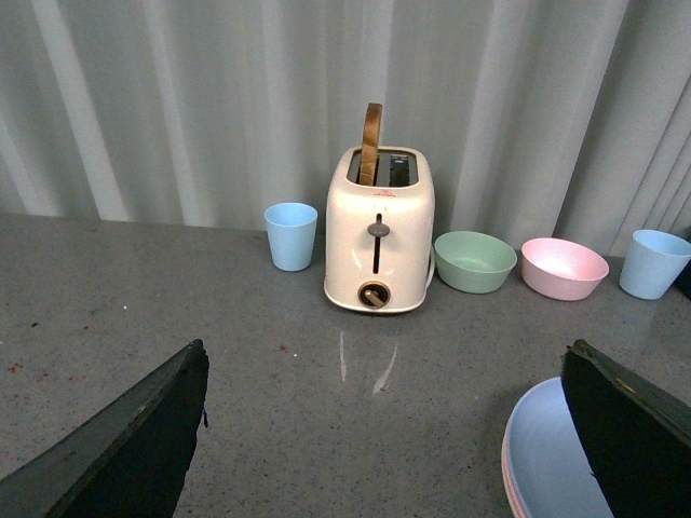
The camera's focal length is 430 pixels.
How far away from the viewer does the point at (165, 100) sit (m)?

Around 0.641 meters

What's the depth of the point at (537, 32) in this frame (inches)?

Around 22.4 inches

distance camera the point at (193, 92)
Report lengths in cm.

Around 64.6 centimeters

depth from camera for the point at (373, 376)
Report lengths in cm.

Around 47.0 centimeters

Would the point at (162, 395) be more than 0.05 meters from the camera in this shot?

Yes

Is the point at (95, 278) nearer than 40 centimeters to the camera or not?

No

